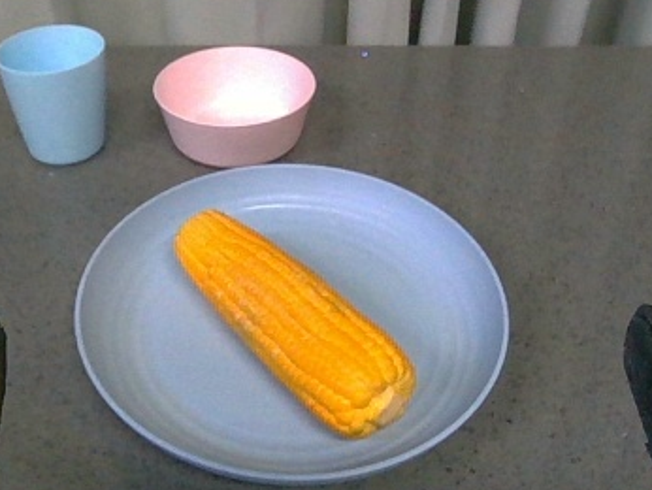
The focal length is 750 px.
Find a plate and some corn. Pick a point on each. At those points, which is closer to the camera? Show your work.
Plate: at (164, 360), depth ≈ 38.4 cm
Corn: at (319, 345), depth ≈ 34.1 cm
Compare the depths: 34.1 < 38.4
Closer: corn
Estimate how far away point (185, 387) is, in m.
0.371
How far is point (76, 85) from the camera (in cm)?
50.6
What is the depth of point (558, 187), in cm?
51.8
